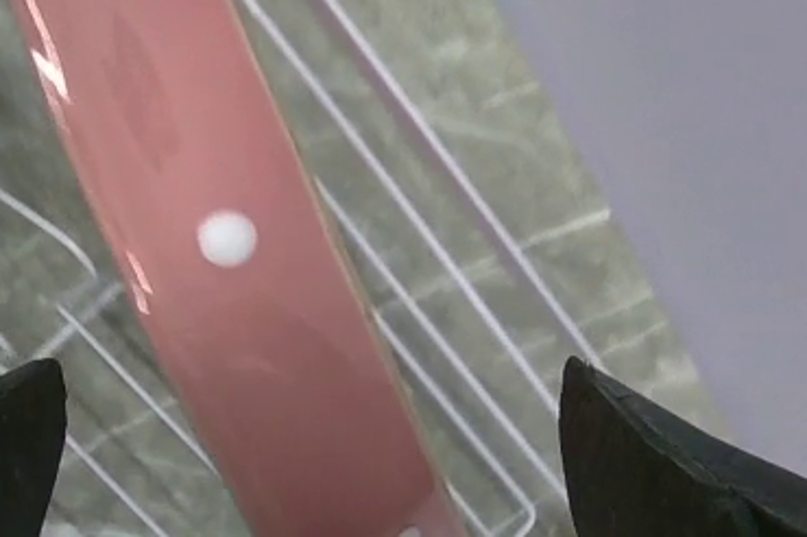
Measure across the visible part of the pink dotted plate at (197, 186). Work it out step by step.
Actual span ≈ 2.6 cm
Opposite edges: (113, 254), (303, 171)
Apparent span = sqrt((303 - 113)^2 + (254 - 171)^2) = 207 px
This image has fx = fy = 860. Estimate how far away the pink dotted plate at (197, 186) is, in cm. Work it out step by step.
Distance from the camera = focal length * actual span / apparent span = 860 * 2.6 / 207 = 10.8 cm
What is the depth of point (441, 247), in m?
0.36
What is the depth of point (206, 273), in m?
0.10
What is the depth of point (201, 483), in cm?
32.8
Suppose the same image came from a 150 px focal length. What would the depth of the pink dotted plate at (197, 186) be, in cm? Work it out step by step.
Distance from the camera = focal length * actual span / apparent span = 150 * 2.6 / 207 = 1.9 cm
